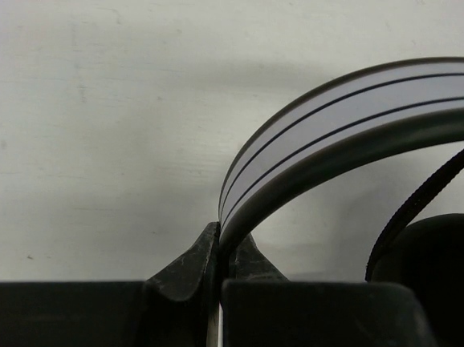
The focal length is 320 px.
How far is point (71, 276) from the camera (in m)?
0.23
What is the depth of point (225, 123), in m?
0.24
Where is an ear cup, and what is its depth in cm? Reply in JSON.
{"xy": [447, 256], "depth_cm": 18.0}
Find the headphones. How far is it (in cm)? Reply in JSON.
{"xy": [377, 112], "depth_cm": 8.6}
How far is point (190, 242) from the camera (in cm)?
23.6
